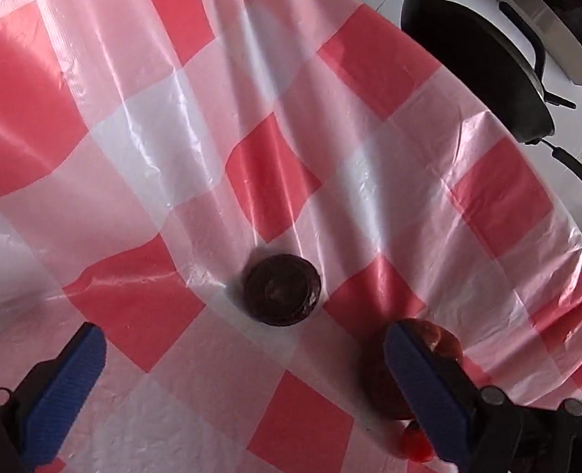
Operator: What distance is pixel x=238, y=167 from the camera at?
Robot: 7.1 inches.
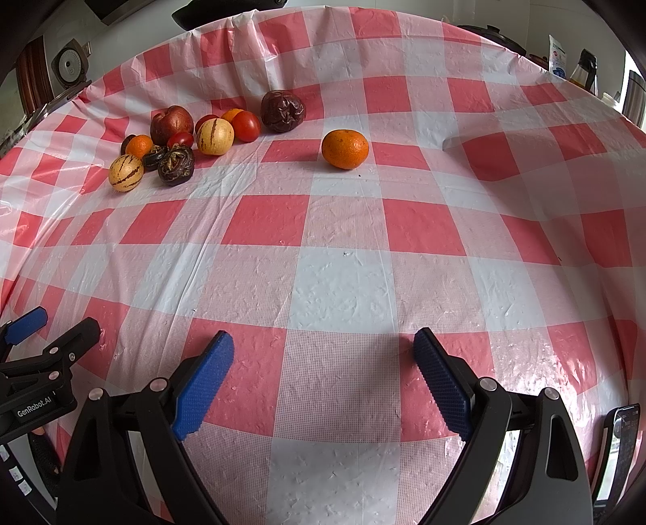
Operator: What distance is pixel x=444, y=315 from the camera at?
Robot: 4.9 inches.
